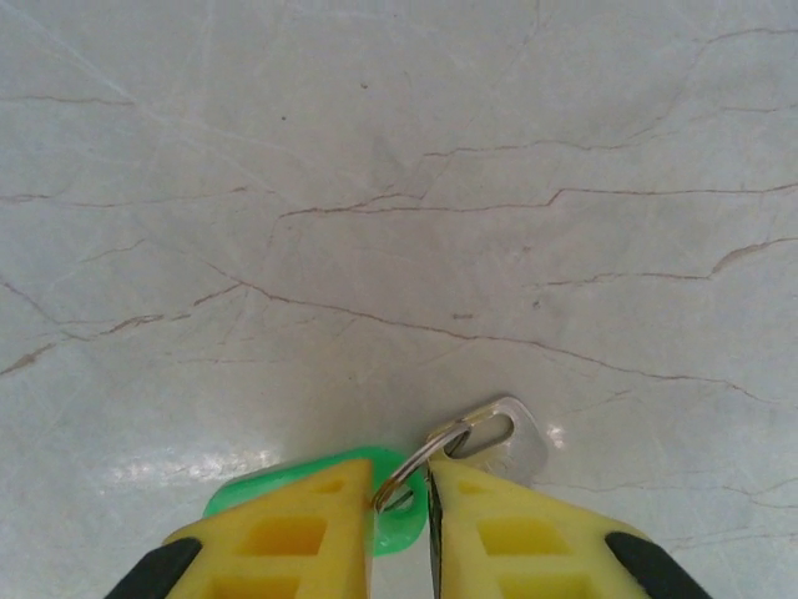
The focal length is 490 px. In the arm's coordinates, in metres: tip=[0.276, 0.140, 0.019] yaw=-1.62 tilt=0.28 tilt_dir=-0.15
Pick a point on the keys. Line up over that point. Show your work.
Keys: pixel (511, 437)
Going straight down, the gripper lands at: (400, 472)
Gap right in the image ≈ 0.023 m
Gap up in the image ≈ 0.005 m
Image right, in the arm's axes = (cos(yaw), sin(yaw)) = (cos(-1.62), sin(-1.62)) = (-0.049, -0.999)
Image up, in the arm's axes = (-sin(yaw), cos(yaw)) = (0.999, -0.049)
Move = gap right × image right + gap up × image up = 0.023 × (-0.049, -0.999) + 0.005 × (0.999, -0.049) = (0.004, -0.023) m
New position = tip + move = (0.276, 0.140) + (0.004, -0.023) = (0.280, 0.117) m
Length of the move = √(0.004² + (-0.023)²) = 0.023 m
Lined up already (within 0.02 m)? 0.023 ≥ 0.02, so no
